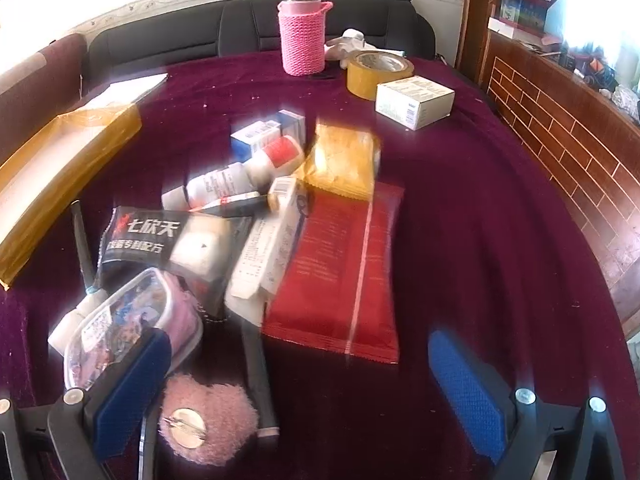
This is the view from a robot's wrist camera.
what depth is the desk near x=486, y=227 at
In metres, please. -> 0.238 metres
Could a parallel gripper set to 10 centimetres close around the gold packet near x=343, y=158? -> yes
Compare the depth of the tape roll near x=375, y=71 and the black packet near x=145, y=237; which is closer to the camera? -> the black packet
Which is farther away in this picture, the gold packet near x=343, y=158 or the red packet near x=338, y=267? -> the gold packet
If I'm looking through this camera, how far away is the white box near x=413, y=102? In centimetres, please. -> 32.6 centimetres
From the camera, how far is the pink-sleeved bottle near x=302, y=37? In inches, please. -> 16.6 inches
